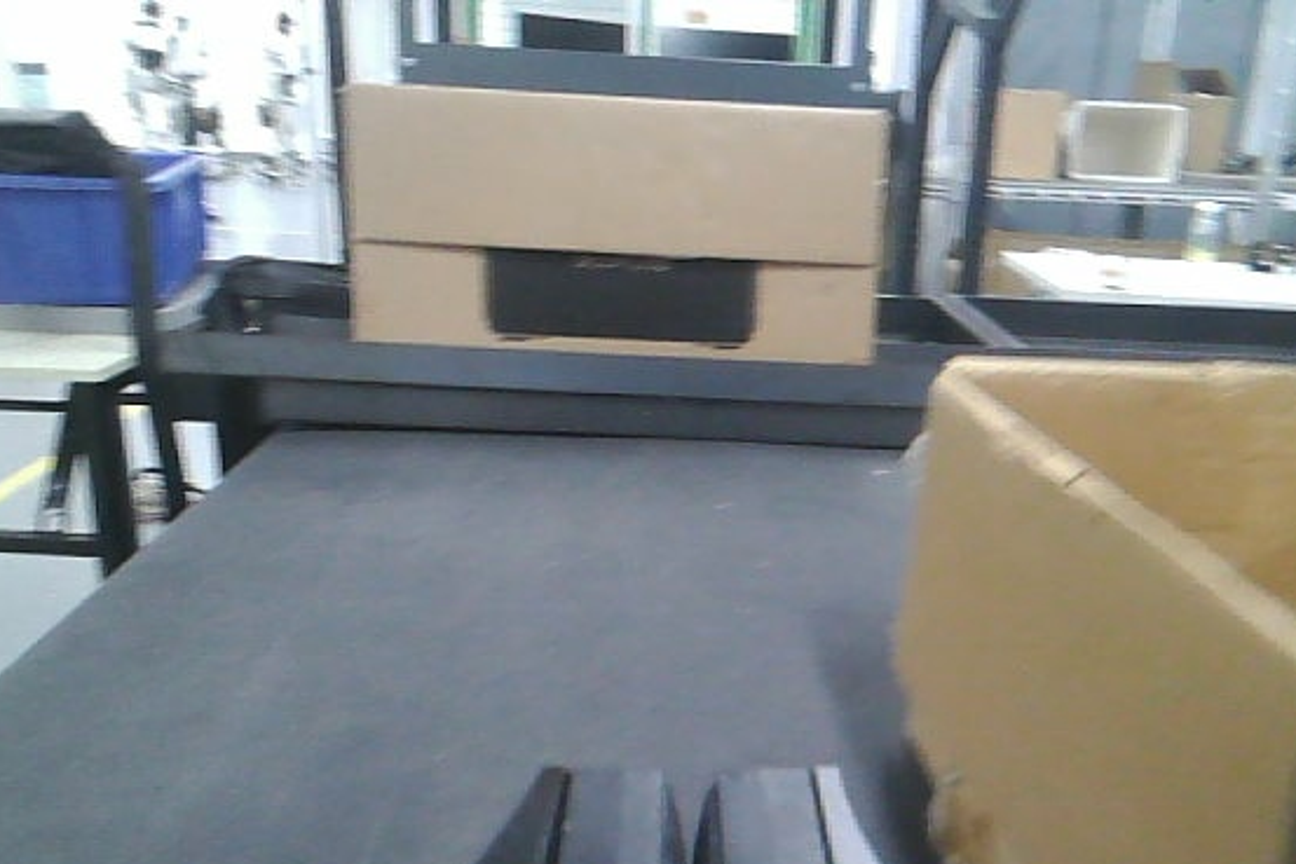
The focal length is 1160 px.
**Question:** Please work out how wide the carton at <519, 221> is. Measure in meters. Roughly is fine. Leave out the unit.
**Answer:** 0.20

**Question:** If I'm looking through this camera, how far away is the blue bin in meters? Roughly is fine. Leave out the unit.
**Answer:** 1.30

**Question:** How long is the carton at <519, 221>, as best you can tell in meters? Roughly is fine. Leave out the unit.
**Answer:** 0.45

